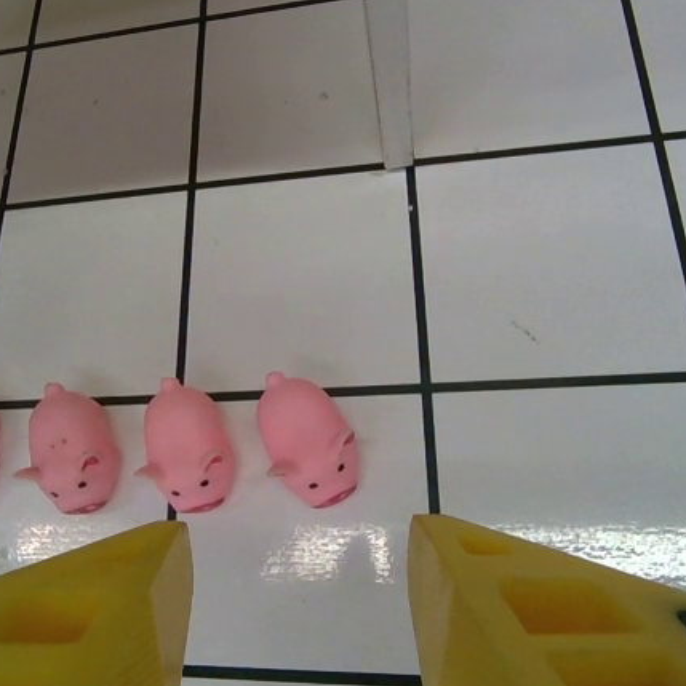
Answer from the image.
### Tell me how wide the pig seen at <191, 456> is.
Approximately 3.3 cm.

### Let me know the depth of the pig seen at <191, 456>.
Approximately 22.5 cm.

